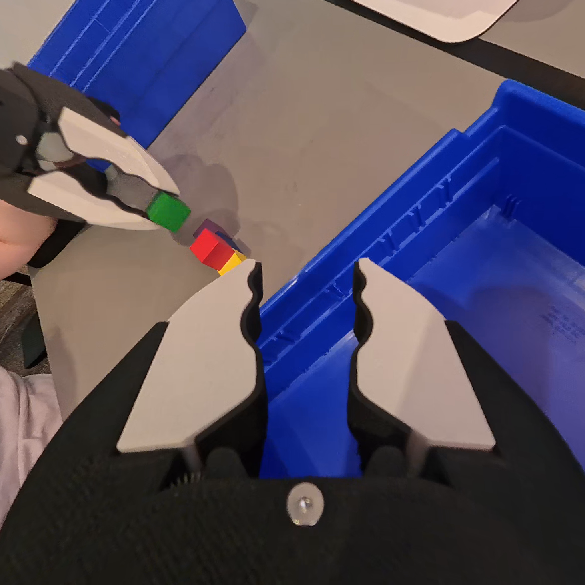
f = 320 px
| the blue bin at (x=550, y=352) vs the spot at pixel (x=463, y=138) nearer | The spot at pixel (x=463, y=138). |
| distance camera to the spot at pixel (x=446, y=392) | 72 mm. |
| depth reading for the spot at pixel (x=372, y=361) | 80 mm. |
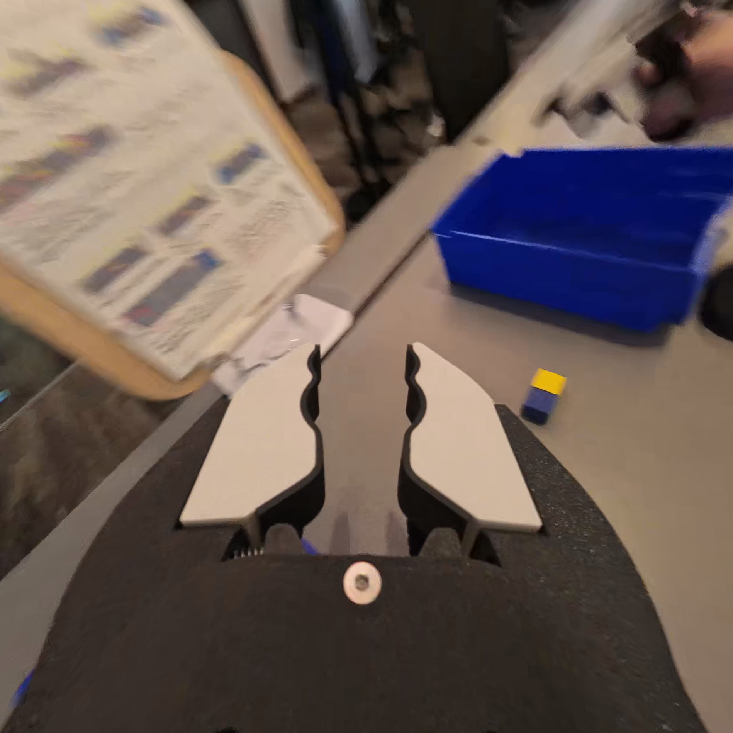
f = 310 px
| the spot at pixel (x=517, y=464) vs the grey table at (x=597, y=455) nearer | The spot at pixel (x=517, y=464). |
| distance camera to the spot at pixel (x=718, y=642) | 223 mm. |
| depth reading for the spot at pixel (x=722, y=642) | 223 mm. |
